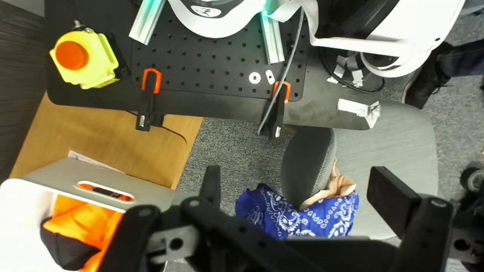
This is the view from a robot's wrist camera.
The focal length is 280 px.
From the image, the width of the yellow emergency stop is estimated at 3.3 inches.
The distance between the lens and the yellow emergency stop is 15.9 inches.
The segment joining the yellow emergency stop near column 83, row 56 and the dark shoe near column 429, row 79 has a length of 53.3 inches.
